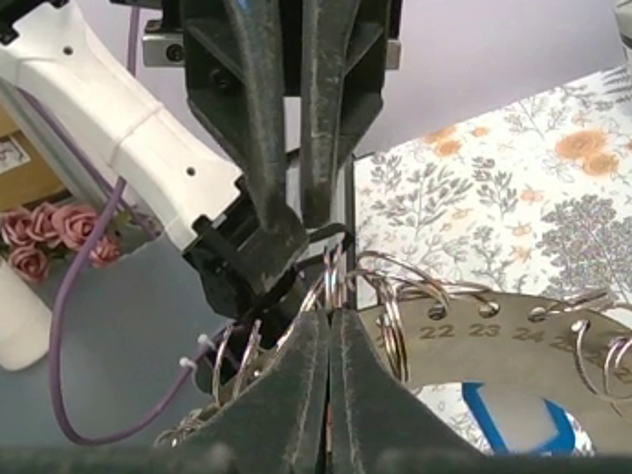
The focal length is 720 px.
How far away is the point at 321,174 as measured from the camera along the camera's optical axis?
0.511 ft

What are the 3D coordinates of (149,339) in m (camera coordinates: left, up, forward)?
(0.167, -0.103, 0.727)

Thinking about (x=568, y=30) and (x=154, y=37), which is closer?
(x=154, y=37)

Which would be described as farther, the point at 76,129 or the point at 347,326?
the point at 76,129

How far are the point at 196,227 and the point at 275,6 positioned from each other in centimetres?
35.9

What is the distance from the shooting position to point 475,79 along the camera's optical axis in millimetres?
817

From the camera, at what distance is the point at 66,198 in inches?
39.66

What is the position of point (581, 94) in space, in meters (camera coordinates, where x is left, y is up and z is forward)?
(-0.270, 0.145, 0.720)

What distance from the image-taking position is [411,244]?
25.78 inches

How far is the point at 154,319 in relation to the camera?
752 mm

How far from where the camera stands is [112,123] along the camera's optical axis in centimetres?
50.9

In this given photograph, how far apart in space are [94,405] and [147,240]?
0.851 ft

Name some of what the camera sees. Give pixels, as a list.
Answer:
- blue key [521, 427]
- curved metal plate [484, 332]

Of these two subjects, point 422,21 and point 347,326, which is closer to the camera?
point 347,326

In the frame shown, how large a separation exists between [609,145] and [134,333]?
0.498 m

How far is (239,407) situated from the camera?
0.302 ft

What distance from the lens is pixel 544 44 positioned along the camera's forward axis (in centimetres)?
78.8

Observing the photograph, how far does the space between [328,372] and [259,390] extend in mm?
16
